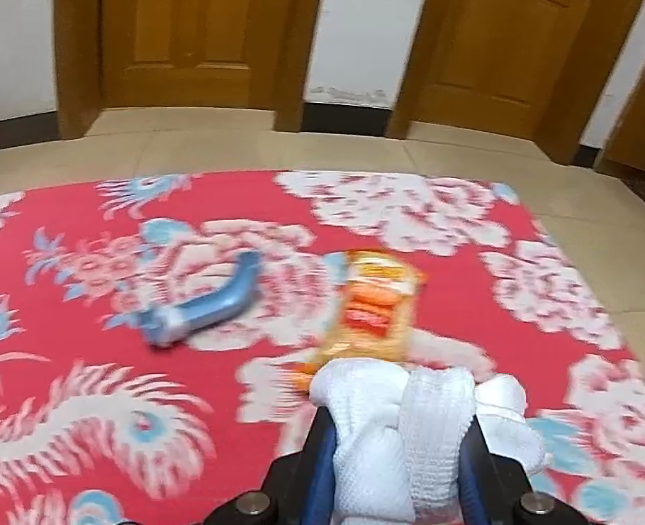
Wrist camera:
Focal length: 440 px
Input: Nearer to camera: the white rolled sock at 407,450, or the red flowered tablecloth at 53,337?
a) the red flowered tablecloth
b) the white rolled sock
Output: b) the white rolled sock
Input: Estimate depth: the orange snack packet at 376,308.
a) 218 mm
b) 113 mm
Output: a) 218 mm
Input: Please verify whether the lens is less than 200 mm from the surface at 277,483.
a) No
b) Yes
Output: b) Yes
